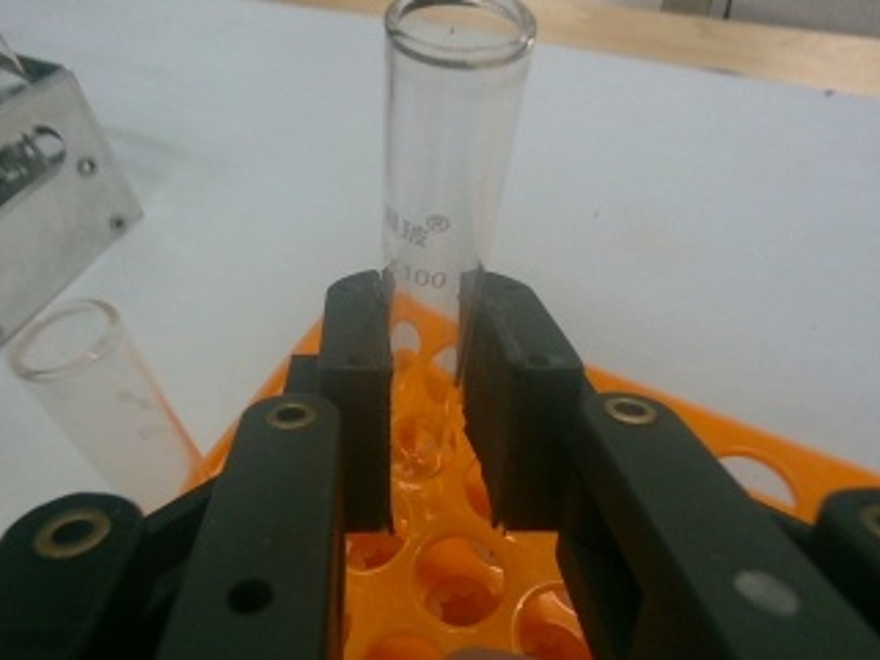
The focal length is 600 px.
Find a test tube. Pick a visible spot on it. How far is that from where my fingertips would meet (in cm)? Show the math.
Where the fingertips would meet: at (428, 364), depth ~ 11.2 cm
Test tube: at (75, 358), depth ~ 7.9 cm
Forward = object depth - fingertip depth = 7.9 - 11.2 = -3.3 cm
Right of the fingertips ~ -4.9 cm
Down from the fingertips ~ -0.3 cm
Straight-line distance = sqrt(forward**2 + right**2 + down**2) = sqrt((-3.3)**2 + (-4.9)**2 + (-0.3)**2) = 5.9 cm
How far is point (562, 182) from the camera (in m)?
0.26
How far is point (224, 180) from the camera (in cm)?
29.2
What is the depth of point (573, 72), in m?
0.32
